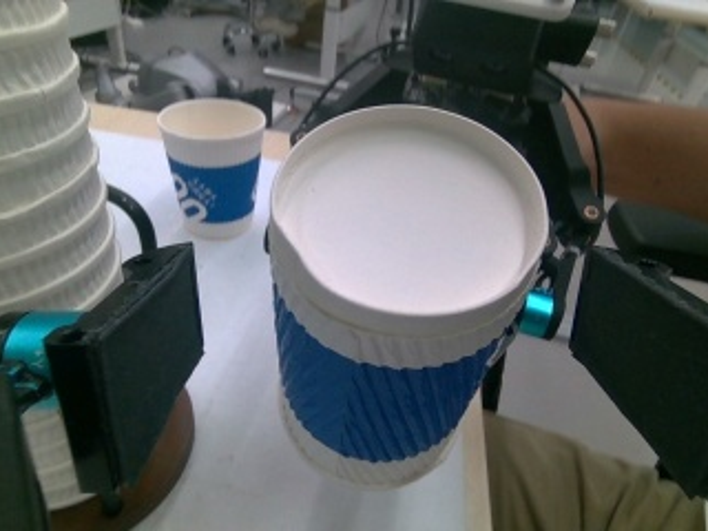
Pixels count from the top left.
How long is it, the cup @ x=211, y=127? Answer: 4.5 inches.
